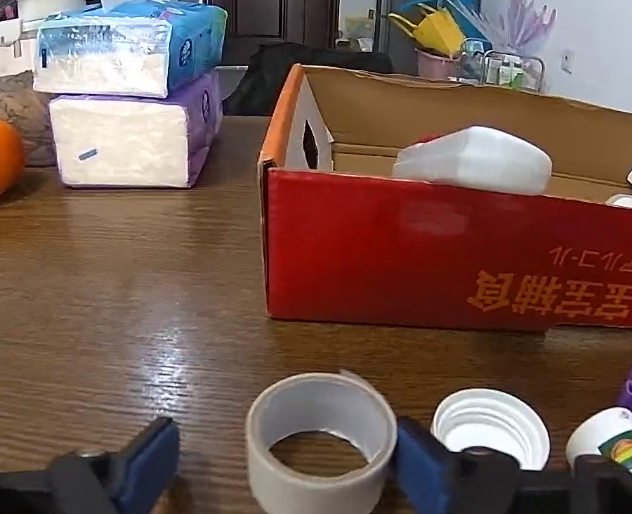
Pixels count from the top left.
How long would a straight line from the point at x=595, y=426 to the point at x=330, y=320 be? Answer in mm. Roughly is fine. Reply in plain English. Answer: About 120 millimetres.
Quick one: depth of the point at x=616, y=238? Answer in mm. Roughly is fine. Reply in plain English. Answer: Roughly 196 millimetres.
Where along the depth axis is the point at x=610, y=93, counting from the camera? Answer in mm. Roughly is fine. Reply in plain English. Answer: 1313 millimetres or so.
